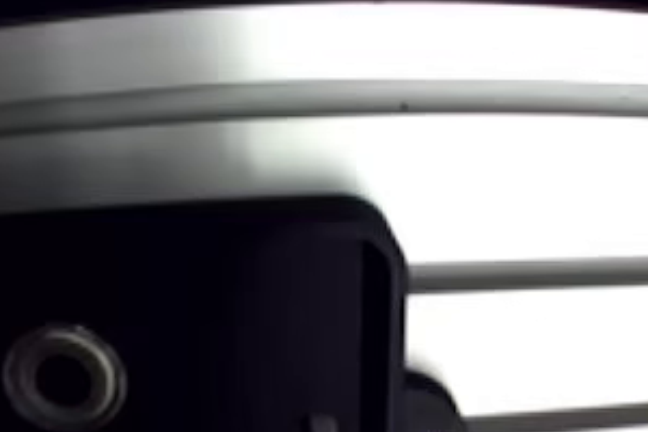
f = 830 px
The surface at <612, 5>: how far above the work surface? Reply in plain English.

The surface at <612, 5> is 0.0 centimeters above the work surface.

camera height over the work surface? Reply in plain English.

The lens's height over the work surface is 20.4 centimeters.

